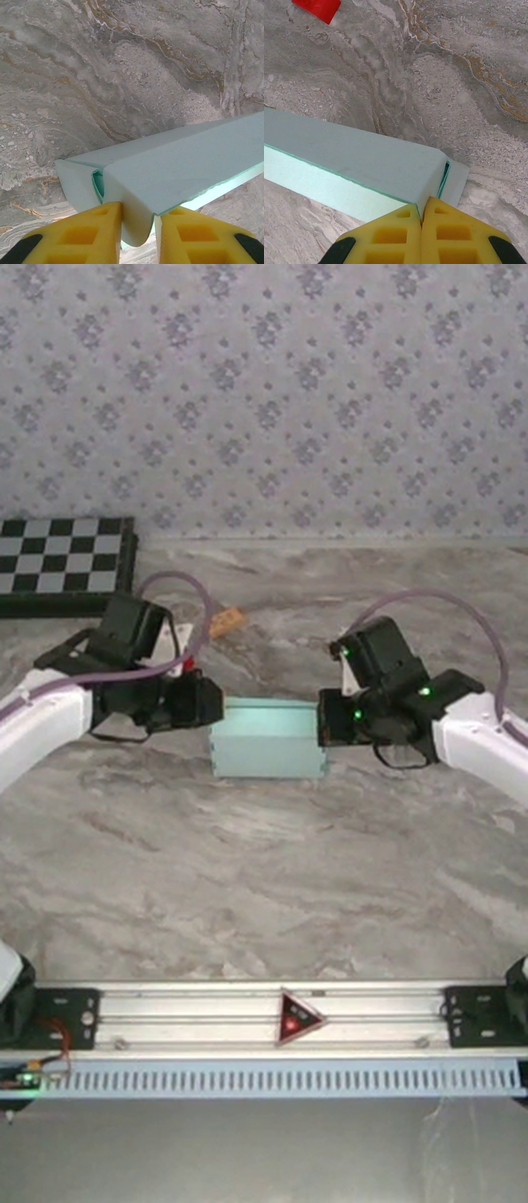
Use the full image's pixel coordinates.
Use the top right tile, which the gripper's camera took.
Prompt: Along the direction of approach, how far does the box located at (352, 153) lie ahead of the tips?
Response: Approximately 0.9 in.

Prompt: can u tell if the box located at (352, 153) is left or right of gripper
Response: Left, I think.

